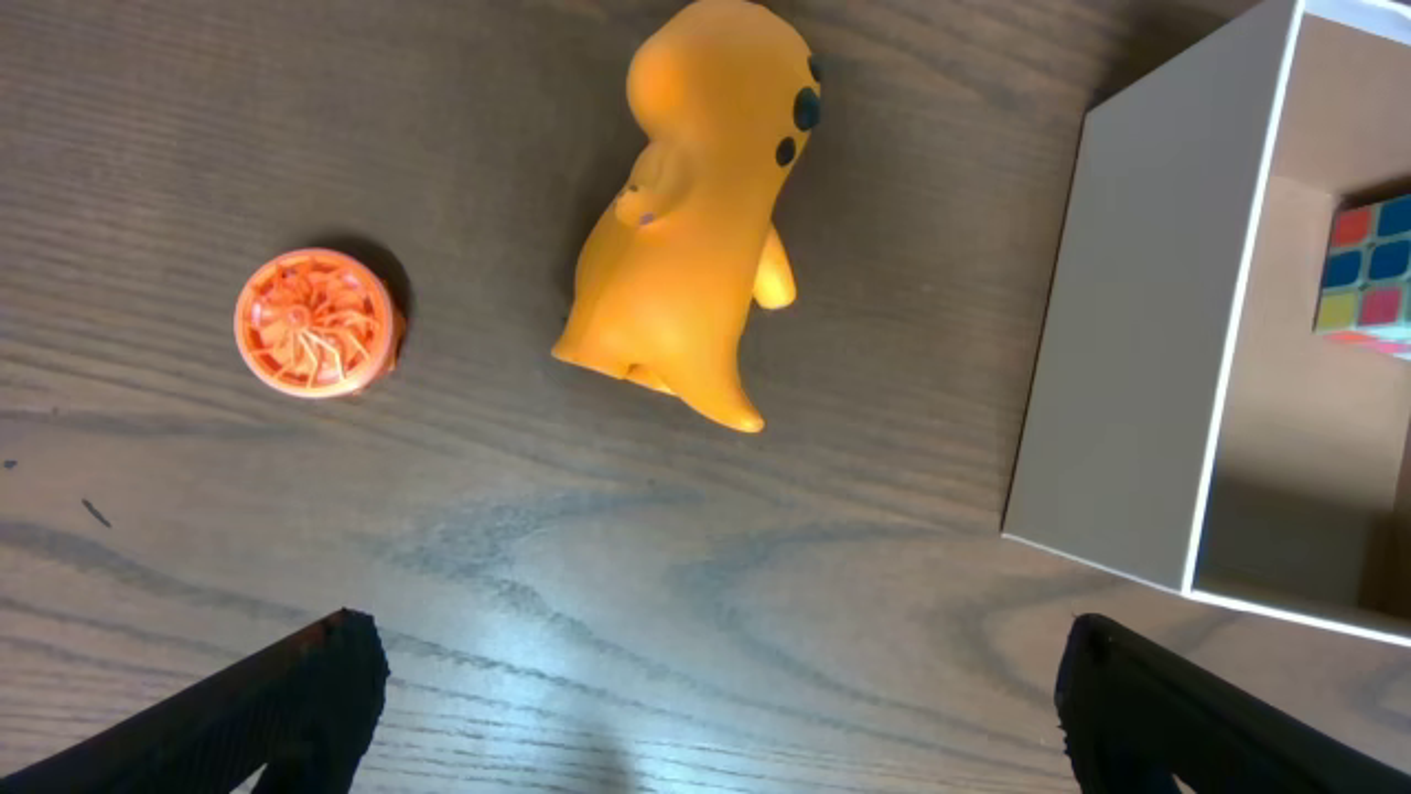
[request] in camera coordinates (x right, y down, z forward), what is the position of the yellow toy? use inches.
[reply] (-0.3, -1.8, 8.7)
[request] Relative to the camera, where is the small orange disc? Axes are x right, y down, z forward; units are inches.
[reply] (-5.4, -1.2, 9.7)
